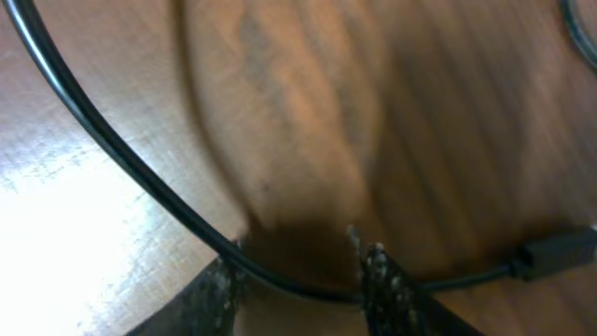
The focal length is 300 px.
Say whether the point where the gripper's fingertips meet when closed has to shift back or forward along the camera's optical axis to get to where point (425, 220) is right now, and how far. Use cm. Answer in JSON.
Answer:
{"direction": "forward", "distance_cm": 1.8}

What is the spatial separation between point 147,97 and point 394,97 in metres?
0.08

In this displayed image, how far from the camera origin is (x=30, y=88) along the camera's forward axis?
8.8cm

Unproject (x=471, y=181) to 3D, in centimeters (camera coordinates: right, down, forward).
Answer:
(6.7, 0.6, 11.5)

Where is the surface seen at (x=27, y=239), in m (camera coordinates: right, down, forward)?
(-0.080, 0.022, 0.090)

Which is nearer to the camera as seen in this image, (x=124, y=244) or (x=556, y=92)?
(x=124, y=244)

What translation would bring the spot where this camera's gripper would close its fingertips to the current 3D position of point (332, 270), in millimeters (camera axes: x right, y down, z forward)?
(13, 2, 12)

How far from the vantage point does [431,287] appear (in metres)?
0.11

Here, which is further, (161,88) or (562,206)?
(562,206)

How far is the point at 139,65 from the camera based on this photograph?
0.09 metres

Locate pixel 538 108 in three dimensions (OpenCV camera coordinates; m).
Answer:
(0.096, -0.023, 0.118)

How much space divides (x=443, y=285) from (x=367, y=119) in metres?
0.07

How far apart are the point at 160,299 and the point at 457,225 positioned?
0.11 m

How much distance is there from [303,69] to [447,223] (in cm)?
7.8

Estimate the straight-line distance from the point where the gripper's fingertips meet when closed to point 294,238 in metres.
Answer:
0.01

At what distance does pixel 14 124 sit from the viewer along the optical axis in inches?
3.45

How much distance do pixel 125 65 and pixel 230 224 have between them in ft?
0.20

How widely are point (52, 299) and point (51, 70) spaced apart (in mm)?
71

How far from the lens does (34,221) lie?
9.0 cm

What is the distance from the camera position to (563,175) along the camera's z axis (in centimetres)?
12.2

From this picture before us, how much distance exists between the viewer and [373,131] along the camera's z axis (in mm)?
107

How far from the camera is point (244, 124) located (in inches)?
3.90

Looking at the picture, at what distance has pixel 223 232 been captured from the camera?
0.328 feet

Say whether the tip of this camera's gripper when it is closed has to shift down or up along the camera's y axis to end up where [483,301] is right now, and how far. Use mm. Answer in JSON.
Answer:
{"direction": "down", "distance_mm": 19}
